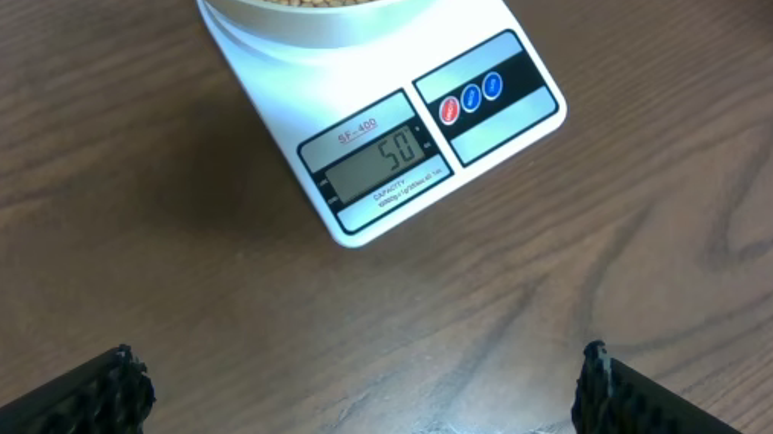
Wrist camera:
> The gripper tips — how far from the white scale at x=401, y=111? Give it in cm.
Around 20 cm, I'd say.
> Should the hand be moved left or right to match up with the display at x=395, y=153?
I'd say right.
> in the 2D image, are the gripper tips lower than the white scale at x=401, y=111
Yes.
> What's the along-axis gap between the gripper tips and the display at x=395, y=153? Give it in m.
About 0.18 m along the axis.
